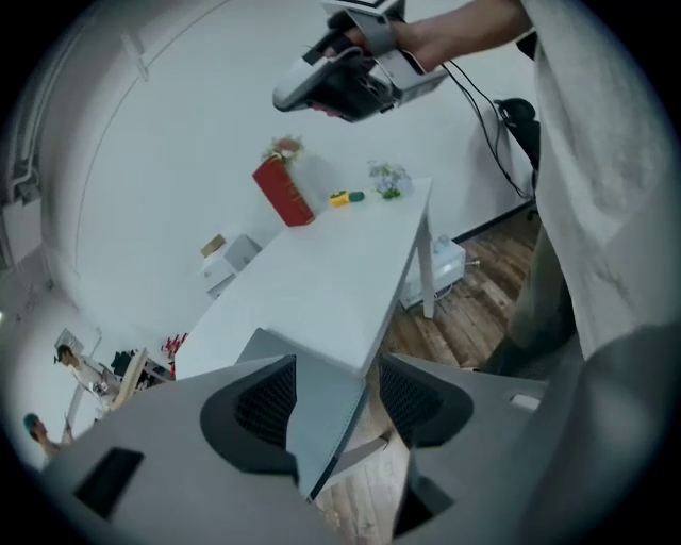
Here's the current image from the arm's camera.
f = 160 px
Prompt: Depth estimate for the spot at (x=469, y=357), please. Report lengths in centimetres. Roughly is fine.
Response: Close to 64 centimetres.

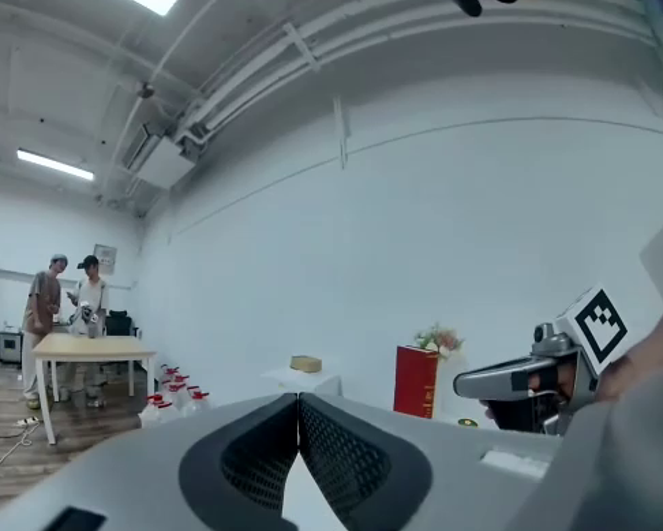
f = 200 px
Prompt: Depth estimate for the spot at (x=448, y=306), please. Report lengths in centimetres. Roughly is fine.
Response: Close to 89 centimetres.

